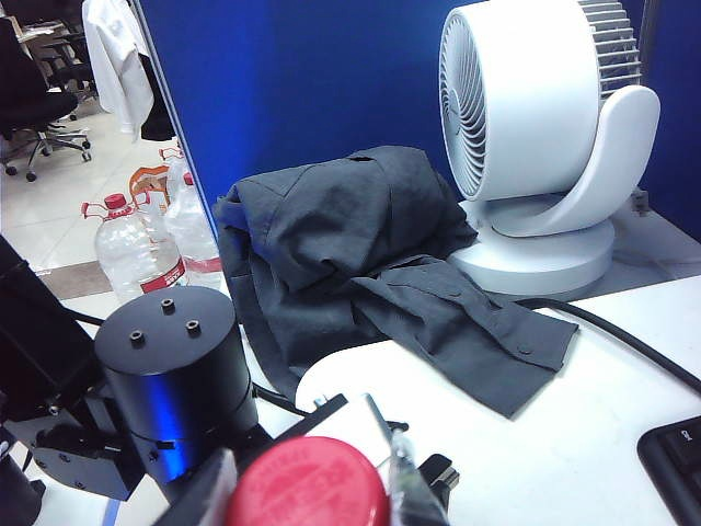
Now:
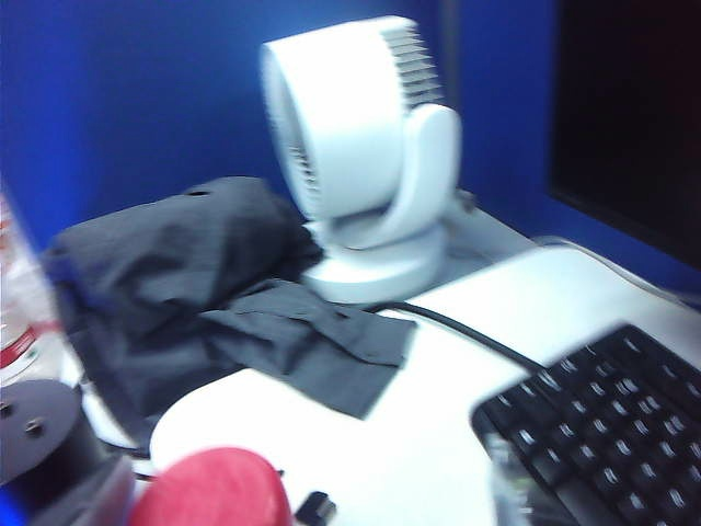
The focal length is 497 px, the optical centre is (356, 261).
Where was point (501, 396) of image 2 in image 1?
[683, 429]
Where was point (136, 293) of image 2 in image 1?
[298, 248]
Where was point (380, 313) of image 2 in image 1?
[538, 310]
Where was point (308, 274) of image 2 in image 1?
[458, 256]
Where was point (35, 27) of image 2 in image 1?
out of view
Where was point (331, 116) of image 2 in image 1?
[519, 90]
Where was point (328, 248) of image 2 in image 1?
[478, 231]
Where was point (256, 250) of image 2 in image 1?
[412, 223]
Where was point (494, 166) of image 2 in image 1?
[685, 164]
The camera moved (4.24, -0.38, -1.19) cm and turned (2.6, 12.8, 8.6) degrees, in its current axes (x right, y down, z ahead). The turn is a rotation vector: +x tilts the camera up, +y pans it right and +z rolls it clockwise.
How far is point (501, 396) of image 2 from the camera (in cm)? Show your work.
Match in image 1: (683, 429)
Lens distortion: small
With the camera's turn undone = (683, 429) rotated by (-2.6, -12.8, -8.6) degrees = (566, 396)
Disparity in x = 566 − 501 = 65 px
Pixels from centre = 566 − 356 = 210 px
Depth = (focal length × move right − pixels from centre × move ahead) ÷ disparity = (497 × 4.24 − 210 × (-1.19)) ÷ 65 = (2107.28 − (-249.9)) ÷ 65 = 2357.18 ÷ 65 = 36.3 cm
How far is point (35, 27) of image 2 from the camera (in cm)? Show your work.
Match in image 1: out of view, so can't triangulate
Depth by eye ≈ 50.3 cm
